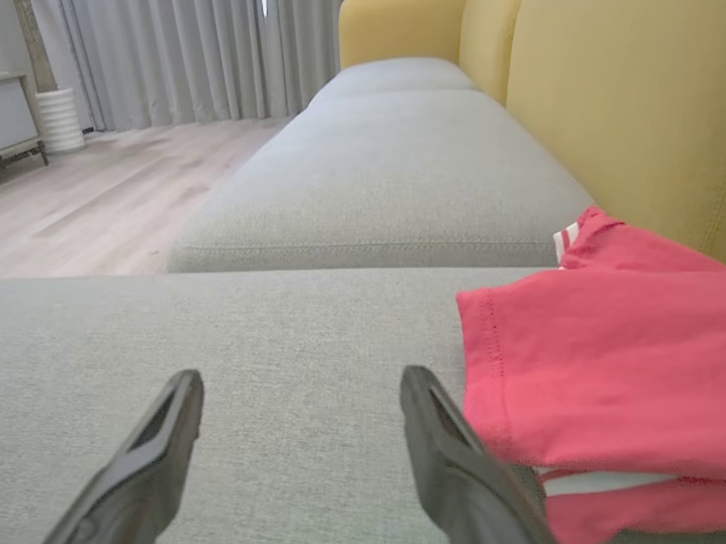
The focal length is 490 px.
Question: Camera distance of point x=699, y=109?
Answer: approximately 51.1 centimetres

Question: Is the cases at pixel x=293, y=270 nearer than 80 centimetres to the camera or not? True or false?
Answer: not in this picture

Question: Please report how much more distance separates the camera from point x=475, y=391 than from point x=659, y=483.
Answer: approximately 4.5 centimetres

